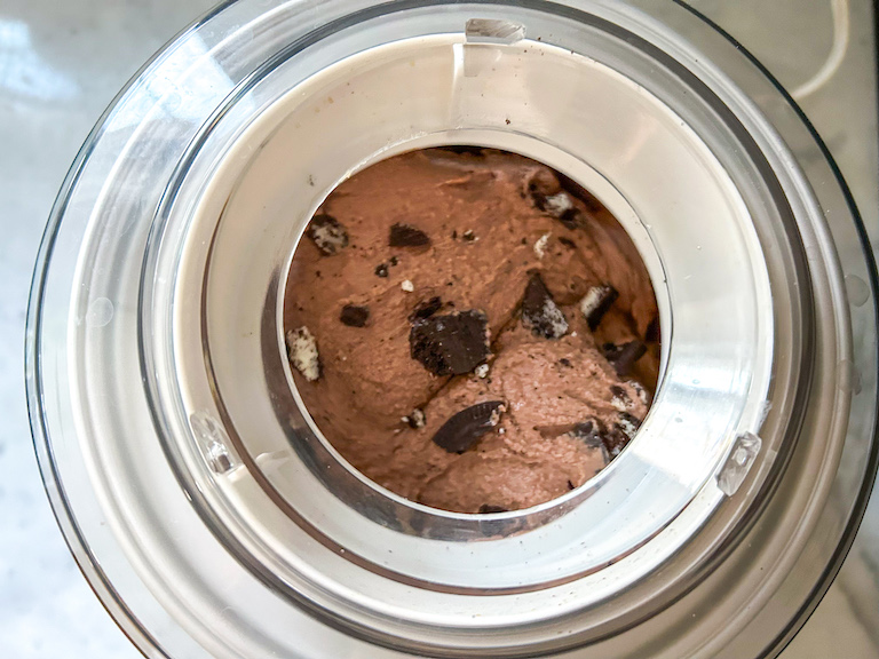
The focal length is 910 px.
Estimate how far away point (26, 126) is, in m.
0.247
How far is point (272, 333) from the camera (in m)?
0.223
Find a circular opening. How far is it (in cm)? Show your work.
Pixel: (469, 327)
Opposite edges: (311, 221), (631, 437)
Size in pixels = sqrt((631 - 311)^2 + (437 - 221)^2) = 386 px
True size ≈ 9.9 cm
Depth = focal length * true size / size in pixels = 910 * 9.9 / 386 = 23.3 cm
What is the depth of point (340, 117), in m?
0.214
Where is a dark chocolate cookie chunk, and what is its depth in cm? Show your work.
Pixel: (450, 342)
Opposite edges: (410, 347), (488, 336)
Size in pixels = sqrt((488 - 410)^2 + (347 - 336)^2) = 79 px
True size ≈ 2.0 cm
Depth = focal length * true size / size in pixels = 910 * 2.0 / 79 = 23.0 cm
